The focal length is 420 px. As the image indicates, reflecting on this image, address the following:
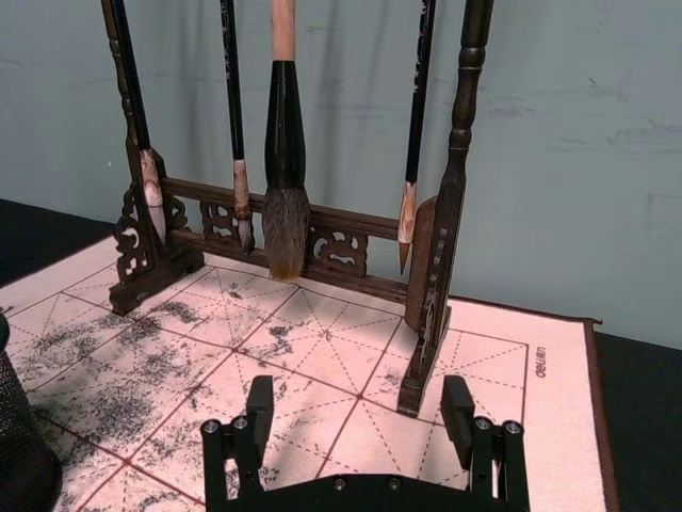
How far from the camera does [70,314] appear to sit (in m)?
0.357

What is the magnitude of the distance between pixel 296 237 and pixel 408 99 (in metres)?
0.156

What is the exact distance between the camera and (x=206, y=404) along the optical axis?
27.0cm

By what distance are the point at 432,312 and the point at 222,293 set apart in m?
0.205

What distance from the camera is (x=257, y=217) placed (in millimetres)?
376

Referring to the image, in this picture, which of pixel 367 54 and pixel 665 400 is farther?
pixel 367 54

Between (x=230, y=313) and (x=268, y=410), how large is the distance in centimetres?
22.2

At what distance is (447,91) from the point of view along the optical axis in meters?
0.326

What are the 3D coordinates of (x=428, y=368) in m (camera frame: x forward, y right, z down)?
(0.273, 0.059, 0.073)

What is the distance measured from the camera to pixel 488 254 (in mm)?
364

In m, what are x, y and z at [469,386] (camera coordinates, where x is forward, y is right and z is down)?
(0.285, 0.089, 0.089)

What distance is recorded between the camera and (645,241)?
12.43 inches

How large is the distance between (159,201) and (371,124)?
0.186 meters

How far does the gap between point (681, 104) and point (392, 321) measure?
0.823 ft

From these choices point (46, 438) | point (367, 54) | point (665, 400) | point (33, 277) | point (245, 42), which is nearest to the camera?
point (46, 438)

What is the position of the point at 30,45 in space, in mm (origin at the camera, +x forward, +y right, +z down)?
(475, -351, -240)

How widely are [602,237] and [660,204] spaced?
0.043m

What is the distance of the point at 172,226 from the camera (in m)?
0.361

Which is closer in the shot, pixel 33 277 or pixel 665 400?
pixel 665 400

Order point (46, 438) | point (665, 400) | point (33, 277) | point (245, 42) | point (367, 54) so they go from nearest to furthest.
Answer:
point (46, 438) → point (665, 400) → point (367, 54) → point (245, 42) → point (33, 277)

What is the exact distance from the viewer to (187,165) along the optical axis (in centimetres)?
45.4

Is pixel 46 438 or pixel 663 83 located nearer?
pixel 46 438

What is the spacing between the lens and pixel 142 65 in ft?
1.401
